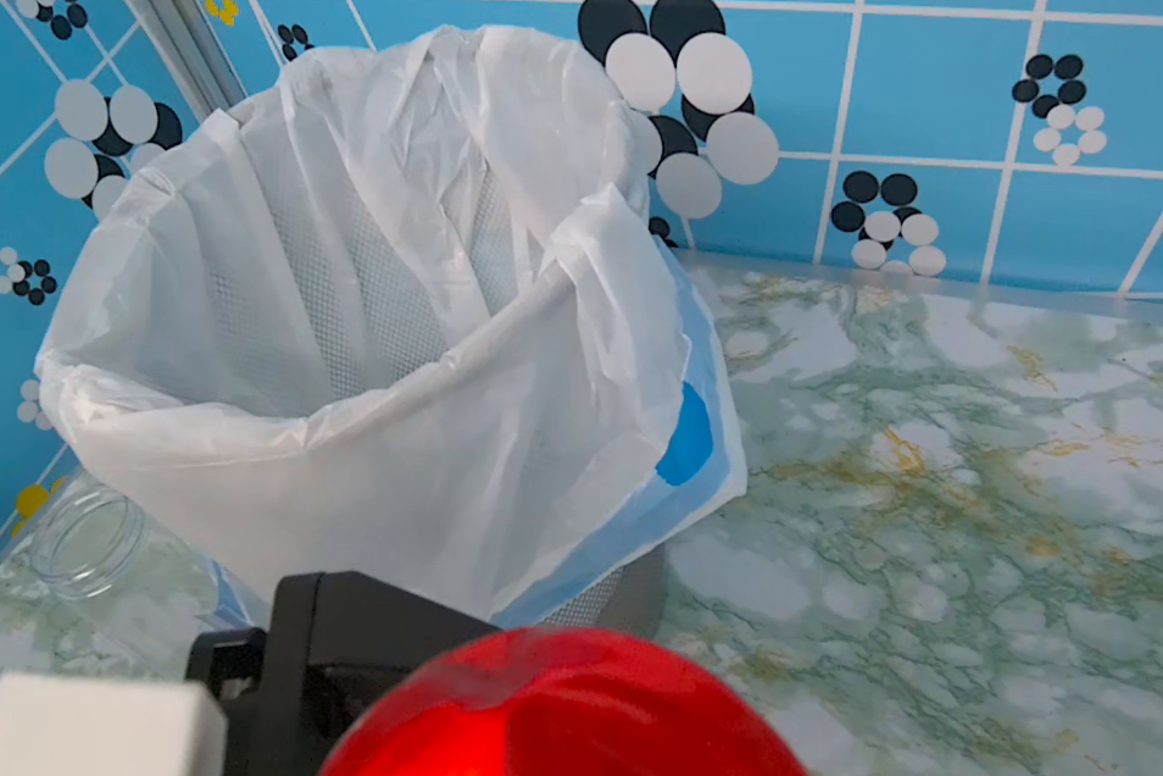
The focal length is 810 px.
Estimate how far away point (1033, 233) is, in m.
0.556
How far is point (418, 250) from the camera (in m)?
0.449
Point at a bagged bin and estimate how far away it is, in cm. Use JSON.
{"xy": [373, 220], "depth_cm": 43.3}
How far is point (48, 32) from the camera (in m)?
0.665
